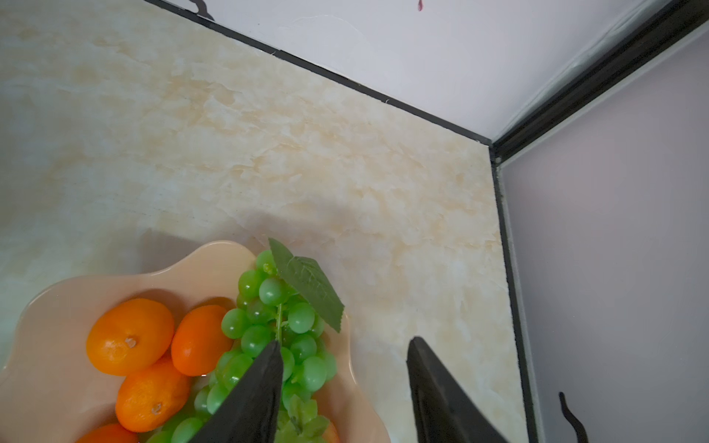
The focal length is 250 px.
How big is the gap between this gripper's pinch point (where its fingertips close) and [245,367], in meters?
0.095

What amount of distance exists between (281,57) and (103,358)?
407 mm

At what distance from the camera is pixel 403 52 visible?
392 mm

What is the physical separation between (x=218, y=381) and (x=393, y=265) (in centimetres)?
20.5

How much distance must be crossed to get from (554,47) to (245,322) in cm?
51.0

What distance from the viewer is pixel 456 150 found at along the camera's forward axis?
0.435 metres

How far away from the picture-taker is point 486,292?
1.093 ft

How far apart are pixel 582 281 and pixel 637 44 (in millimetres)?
297

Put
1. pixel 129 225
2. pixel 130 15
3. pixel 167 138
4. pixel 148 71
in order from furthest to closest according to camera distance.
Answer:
pixel 130 15
pixel 148 71
pixel 167 138
pixel 129 225

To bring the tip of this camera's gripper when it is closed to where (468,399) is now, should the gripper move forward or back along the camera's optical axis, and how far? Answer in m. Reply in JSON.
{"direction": "back", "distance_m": 0.026}

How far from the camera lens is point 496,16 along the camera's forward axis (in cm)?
33.9

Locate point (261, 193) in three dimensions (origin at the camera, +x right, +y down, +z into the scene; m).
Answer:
(-0.098, -0.023, 0.289)

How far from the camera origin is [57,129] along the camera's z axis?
0.246 metres

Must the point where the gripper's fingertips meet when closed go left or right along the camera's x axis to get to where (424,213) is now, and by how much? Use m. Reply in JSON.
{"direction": "right", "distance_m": 0.110}

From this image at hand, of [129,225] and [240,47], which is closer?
[129,225]

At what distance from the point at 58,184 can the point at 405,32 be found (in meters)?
0.444

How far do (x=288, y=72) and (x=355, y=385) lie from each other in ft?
1.276

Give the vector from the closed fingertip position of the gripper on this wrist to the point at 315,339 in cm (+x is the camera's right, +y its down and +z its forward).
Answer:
(-2.3, 3.6, 9.0)

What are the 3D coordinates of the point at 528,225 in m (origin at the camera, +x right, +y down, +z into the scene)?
(0.306, 0.017, 0.416)

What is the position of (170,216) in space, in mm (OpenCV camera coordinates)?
(-176, 2, 249)

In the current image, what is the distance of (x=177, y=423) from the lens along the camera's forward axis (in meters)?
0.173

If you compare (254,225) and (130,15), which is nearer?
(254,225)

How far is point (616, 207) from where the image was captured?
0.316 m

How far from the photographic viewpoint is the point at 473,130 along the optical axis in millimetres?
480

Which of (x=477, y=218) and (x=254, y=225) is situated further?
(x=477, y=218)

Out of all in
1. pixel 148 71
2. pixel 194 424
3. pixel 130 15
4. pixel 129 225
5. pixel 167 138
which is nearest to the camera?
pixel 194 424

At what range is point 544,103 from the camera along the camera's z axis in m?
0.420
